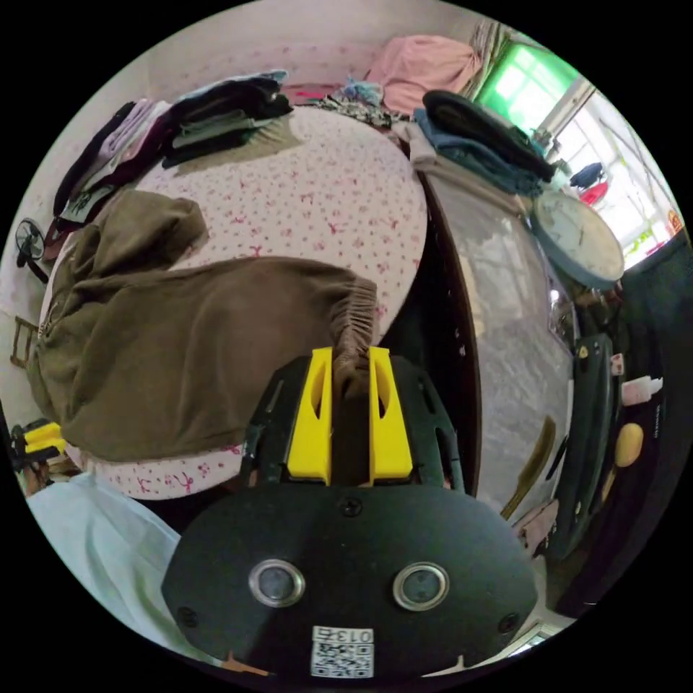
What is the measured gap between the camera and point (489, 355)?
240 mm

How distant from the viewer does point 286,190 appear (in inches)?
11.17

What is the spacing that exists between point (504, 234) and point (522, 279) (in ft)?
0.360

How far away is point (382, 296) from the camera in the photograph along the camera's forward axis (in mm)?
259

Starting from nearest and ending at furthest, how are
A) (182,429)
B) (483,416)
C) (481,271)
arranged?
(182,429)
(483,416)
(481,271)

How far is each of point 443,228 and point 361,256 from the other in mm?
170

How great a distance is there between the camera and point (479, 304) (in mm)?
254

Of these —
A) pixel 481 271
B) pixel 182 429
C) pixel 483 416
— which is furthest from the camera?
pixel 481 271

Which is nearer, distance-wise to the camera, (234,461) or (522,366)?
(234,461)

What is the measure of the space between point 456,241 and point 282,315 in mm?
293

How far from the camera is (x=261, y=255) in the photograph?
0.249 m

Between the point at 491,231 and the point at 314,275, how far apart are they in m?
0.367

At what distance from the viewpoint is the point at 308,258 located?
0.840ft

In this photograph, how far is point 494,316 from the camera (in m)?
0.255

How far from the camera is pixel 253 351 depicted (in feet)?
0.706

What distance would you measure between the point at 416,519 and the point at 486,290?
1.072 ft

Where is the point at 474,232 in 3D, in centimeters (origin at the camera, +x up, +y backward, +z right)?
(21.7, -29.1, 23.2)

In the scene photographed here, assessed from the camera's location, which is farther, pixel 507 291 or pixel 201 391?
pixel 507 291

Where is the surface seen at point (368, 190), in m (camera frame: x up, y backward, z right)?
(0.298, -0.307, 0.037)

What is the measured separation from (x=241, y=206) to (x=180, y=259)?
136 millimetres

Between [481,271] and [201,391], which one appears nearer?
[201,391]

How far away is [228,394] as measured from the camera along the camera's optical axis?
0.665 feet

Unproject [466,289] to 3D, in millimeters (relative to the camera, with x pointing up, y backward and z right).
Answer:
(90, -257, 172)
